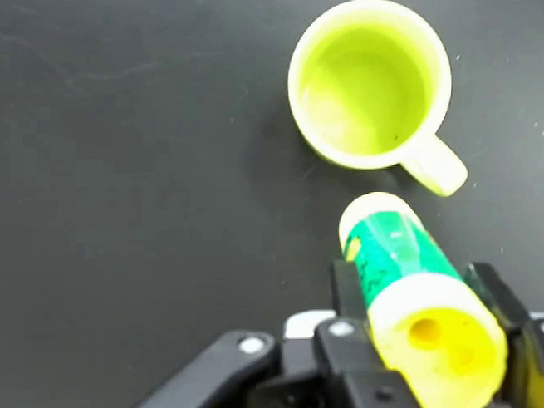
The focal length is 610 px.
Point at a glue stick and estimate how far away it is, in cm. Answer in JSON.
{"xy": [437, 331], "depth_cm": 14.6}
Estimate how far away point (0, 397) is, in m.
0.443
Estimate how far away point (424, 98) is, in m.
0.356
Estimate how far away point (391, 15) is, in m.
0.321
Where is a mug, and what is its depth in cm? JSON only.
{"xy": [370, 61], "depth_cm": 39.7}
